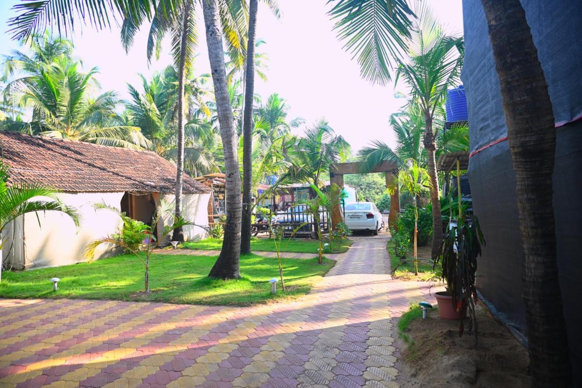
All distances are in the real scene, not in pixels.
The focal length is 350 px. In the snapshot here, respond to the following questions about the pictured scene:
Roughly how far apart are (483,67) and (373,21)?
2186 millimetres

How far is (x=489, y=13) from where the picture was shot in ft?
8.21

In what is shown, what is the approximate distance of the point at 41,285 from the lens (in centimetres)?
767

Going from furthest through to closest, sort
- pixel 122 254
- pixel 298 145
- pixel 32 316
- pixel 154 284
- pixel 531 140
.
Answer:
1. pixel 298 145
2. pixel 122 254
3. pixel 154 284
4. pixel 32 316
5. pixel 531 140

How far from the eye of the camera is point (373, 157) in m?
14.6

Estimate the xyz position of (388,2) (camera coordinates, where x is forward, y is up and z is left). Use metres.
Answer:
(3.14, 1.69, -0.86)

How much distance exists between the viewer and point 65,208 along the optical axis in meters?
6.27

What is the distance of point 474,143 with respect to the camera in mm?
5492

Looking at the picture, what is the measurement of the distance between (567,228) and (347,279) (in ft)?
17.0

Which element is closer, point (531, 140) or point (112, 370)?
point (531, 140)

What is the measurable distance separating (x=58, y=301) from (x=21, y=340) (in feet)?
6.92

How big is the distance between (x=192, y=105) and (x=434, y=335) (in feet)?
92.1

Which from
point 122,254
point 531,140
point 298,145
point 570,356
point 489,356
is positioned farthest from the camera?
point 298,145

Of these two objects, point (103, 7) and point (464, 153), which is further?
point (464, 153)

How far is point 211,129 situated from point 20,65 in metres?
13.0

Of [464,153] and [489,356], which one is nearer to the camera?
[489,356]

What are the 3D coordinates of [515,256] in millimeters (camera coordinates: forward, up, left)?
(3902, -685, -2469)

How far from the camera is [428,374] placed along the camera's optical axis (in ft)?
10.6

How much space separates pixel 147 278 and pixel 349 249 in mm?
7382

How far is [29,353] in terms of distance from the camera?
4164 millimetres

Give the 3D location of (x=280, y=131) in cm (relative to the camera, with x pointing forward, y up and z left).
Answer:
(3644, 640, 110)

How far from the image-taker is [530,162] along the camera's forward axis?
232 centimetres

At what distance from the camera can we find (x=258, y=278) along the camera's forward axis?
7.88m
